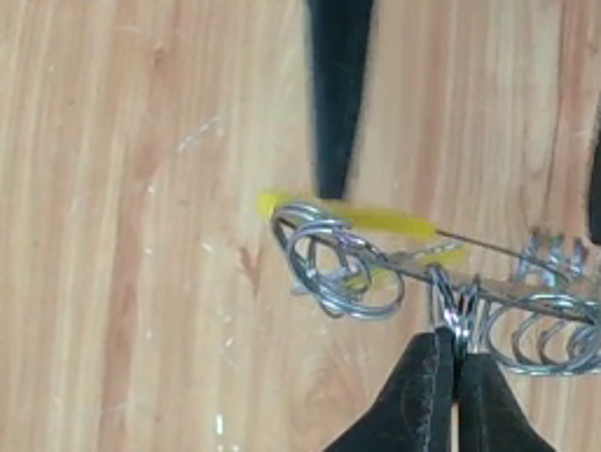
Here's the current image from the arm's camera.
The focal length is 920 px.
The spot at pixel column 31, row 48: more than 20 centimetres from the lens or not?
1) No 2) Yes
2) Yes
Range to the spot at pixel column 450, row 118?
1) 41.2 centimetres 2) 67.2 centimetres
1) 41.2 centimetres
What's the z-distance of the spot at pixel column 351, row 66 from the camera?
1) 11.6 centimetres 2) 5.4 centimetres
1) 11.6 centimetres
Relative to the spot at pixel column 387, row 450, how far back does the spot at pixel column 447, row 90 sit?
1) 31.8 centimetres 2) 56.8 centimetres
1) 31.8 centimetres
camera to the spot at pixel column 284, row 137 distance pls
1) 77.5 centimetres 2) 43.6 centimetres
2) 43.6 centimetres
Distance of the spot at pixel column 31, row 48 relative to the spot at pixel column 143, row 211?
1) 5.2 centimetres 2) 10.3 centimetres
2) 10.3 centimetres
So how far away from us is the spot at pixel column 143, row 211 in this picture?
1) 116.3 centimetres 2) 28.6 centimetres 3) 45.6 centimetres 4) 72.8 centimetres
3) 45.6 centimetres
